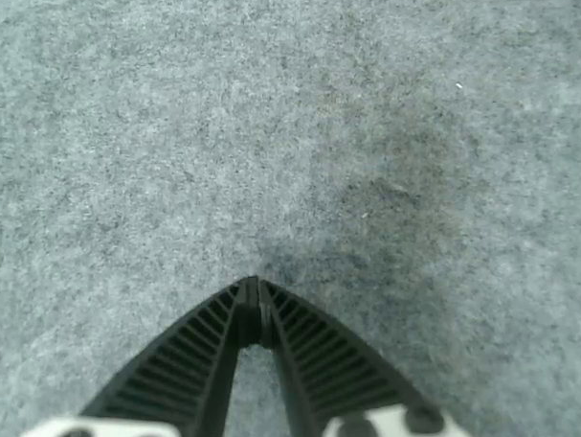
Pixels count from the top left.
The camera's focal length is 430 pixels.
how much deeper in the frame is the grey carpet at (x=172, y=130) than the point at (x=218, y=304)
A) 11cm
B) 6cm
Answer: B) 6cm
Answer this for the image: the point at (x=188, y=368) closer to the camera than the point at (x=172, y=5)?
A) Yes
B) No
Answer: A) Yes
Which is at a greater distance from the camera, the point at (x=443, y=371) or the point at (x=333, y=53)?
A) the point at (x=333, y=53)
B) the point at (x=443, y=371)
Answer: A) the point at (x=333, y=53)
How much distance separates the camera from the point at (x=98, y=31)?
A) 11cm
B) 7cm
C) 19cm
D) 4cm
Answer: C) 19cm
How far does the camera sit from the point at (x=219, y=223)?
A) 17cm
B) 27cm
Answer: A) 17cm
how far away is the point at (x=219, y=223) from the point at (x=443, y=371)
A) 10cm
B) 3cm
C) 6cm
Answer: A) 10cm
